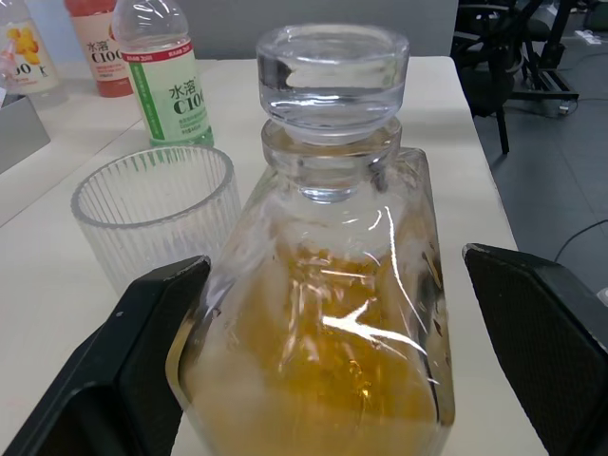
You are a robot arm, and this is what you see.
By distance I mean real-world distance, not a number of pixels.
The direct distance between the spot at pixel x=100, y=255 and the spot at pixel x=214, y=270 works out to 8.5 cm.
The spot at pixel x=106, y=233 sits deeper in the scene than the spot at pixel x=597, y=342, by 8.5 cm.
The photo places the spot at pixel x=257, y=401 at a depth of 7.3 cm.
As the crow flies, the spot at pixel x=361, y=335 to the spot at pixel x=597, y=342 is 4.0 cm.
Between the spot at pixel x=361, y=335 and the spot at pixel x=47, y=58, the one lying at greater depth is the spot at pixel x=47, y=58.
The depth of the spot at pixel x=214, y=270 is 9.6 cm.
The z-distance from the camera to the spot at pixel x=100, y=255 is 15.5 cm.
